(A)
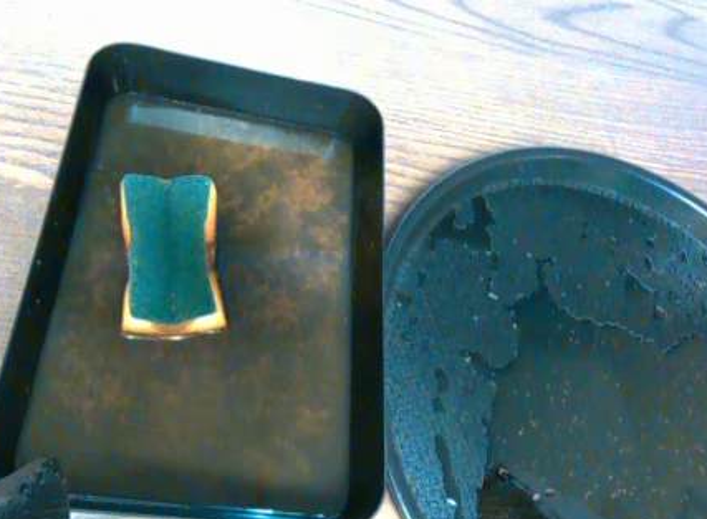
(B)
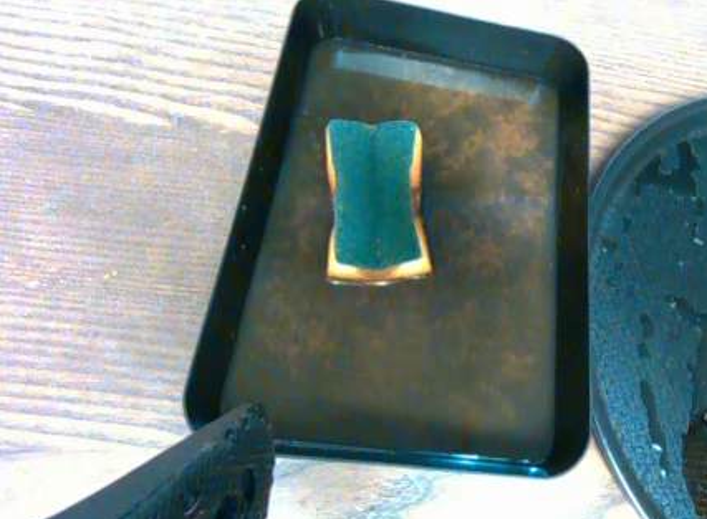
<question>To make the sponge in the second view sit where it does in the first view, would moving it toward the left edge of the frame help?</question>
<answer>Yes.</answer>
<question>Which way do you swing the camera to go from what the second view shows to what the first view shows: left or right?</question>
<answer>Right.</answer>
